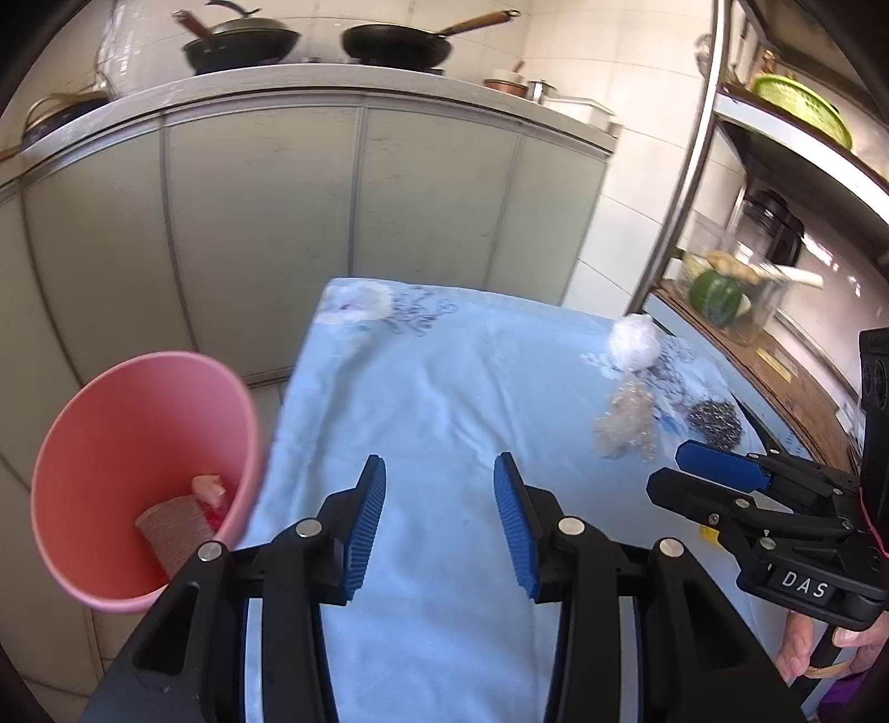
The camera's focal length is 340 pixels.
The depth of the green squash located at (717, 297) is 398 mm.
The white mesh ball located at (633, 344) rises 58 mm from the table.
